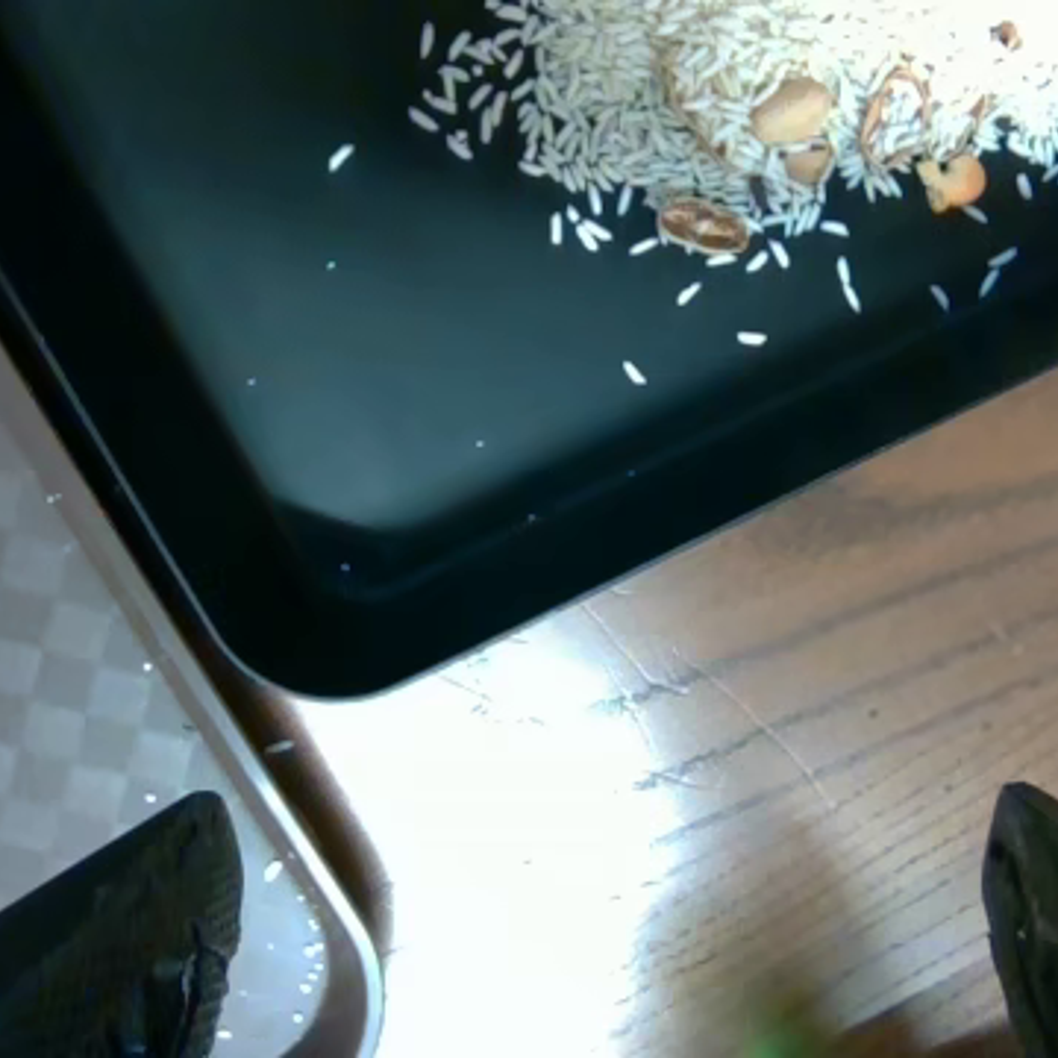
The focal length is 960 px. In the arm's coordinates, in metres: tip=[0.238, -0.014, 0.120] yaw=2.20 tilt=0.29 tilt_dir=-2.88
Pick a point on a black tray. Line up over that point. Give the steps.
Black tray: at (383, 459)
Going straight down, the gripper lands at: (543, 622)
Error right in the picture ≈ -0.035 m
Error up in the picture ≈ 0.029 m
Picture right, in the arm's axes = (cos(yaw), sin(yaw)) = (cos(2.20), sin(2.20)) = (-0.589, 0.808)
Picture up, in the arm's axes = (-sin(yaw), cos(yaw)) = (-0.808, -0.589)
Move = error right × picture right + error up × picture up = -0.035 × (-0.589, 0.808) + 0.029 × (-0.808, -0.589) = (-0.003, -0.045) m
New position = tip + move = (0.238, -0.014) + (-0.003, -0.045) = (0.235, -0.059) m
Distance to move = √((-0.003)² + (-0.045)²) = 0.045 m
Lined up before moving (within 0.02 m)? 0.045 ≥ 0.02, so no
